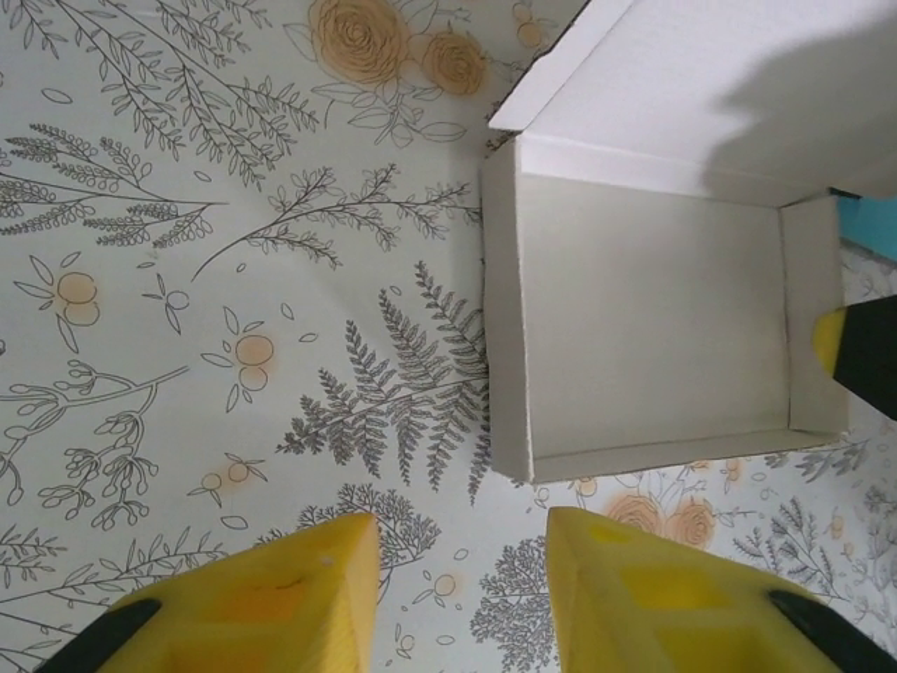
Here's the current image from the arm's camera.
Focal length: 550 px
In the wrist camera view, aligning the jaws with the box at (662,218) takes a move of 101 mm right and 7 mm up.
The along-axis distance from the fingertips to the box at (662,218) works out to 201 mm.
The gripper's remaining advance to be level with the floral cloth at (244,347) is 104 mm.
